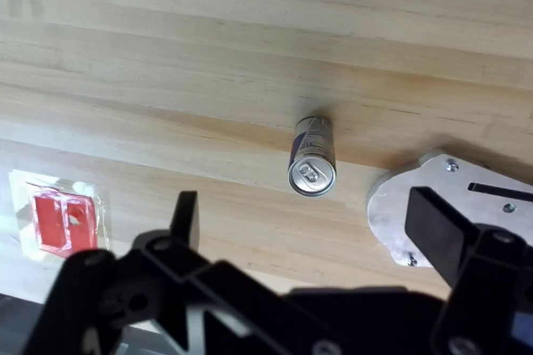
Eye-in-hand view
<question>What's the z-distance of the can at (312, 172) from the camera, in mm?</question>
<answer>437 mm</answer>
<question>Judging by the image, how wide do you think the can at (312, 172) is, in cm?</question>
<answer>5.0 cm</answer>
